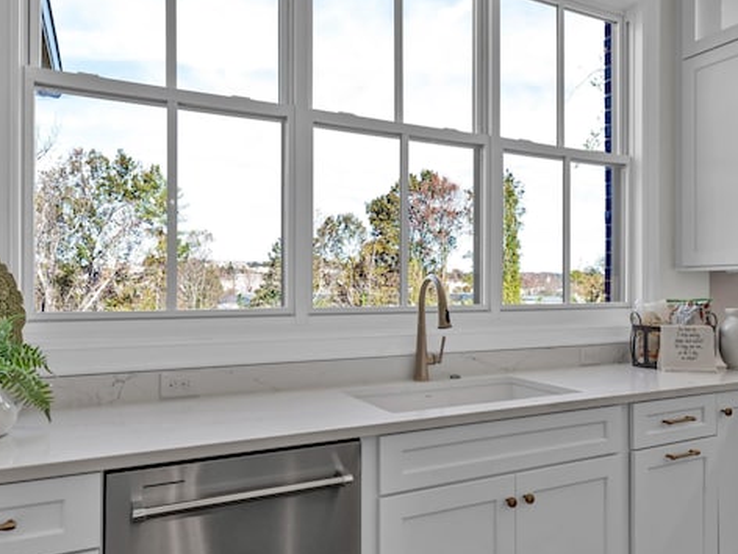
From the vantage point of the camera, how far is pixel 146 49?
6.57 ft

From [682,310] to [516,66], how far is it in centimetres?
130

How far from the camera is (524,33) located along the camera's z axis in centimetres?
265

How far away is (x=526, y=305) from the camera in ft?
8.44

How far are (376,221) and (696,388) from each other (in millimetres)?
1332

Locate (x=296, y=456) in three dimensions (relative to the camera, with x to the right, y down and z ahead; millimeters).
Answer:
(-176, 437, 1415)

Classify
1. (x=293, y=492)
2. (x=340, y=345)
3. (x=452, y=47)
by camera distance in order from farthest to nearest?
(x=452, y=47)
(x=340, y=345)
(x=293, y=492)

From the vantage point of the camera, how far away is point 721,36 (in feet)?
8.44

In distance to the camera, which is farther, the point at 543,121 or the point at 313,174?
the point at 543,121

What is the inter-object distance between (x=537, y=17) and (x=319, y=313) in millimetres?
1726

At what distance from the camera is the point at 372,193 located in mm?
2317

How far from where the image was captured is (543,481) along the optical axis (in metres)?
1.72

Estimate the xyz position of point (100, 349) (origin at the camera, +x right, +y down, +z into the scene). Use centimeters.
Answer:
(-80, 22, 178)

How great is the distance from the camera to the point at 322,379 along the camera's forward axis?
81.3 inches

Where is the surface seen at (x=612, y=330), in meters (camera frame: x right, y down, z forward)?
(1.13, 0.25, 2.64)

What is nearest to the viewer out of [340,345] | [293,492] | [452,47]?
[293,492]

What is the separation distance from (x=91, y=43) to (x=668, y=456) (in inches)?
93.0

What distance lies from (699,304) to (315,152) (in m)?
1.71

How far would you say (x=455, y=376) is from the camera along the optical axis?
89.2 inches

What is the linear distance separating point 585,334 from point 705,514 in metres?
0.85

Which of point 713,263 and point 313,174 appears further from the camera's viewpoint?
point 713,263

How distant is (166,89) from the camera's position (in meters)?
1.99
